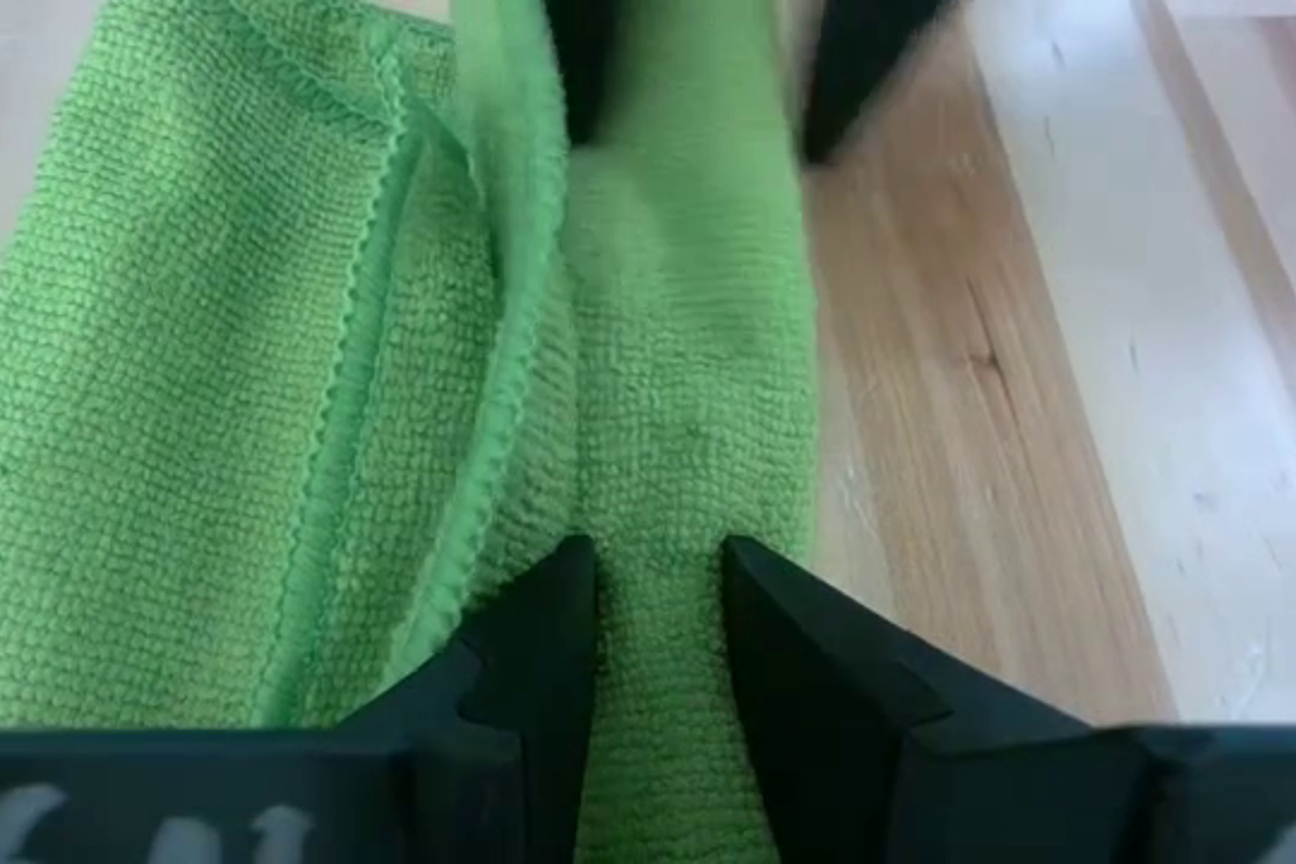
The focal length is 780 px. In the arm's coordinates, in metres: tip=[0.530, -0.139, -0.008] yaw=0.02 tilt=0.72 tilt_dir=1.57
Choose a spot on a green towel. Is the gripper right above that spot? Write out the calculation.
Green towel: pixel (382, 344)
Spot straight below the gripper: (649, 576)
Error right in the picture ≈ -0.038 m
Error up in the picture ≈ 0.032 m
Picture right, in the arm's axes = (cos(yaw), sin(yaw)) = (cos(0.02), sin(0.02)) = (1.000, 0.020)
Picture up, in the arm's axes = (-sin(yaw), cos(yaw)) = (-0.020, 1.000)
Move = error right × picture right + error up × picture up = -0.038 × (1.000, 0.020) + 0.032 × (-0.020, 1.000) = (-0.039, 0.031) m
New position = tip + move = (0.530, -0.139) + (-0.039, 0.031) = (0.491, -0.108) m
Length of the move = √((-0.039)² + 0.031²) = 0.050 m
Lined up (within 0.02 m)? 0.050 ≥ 0.02, so no
